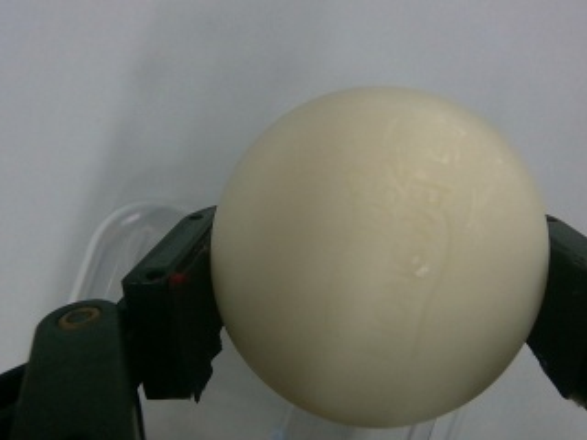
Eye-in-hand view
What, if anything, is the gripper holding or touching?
A smooth, cream-white round object
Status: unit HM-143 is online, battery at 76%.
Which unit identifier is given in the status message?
HM-143
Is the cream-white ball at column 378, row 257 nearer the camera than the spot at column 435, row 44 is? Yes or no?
Yes.
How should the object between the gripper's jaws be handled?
Grip it gently but securely on opposite sides, as its smooth, rounded surface may slip.
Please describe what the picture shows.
The picture shows a smooth, cream-white round object between dark gripper jaws, with a clear plastic item beneath it on a pale surface.
